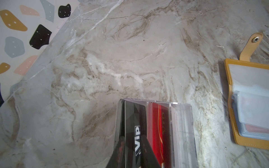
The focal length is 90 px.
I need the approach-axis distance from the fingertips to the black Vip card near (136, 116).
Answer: 3.3 cm
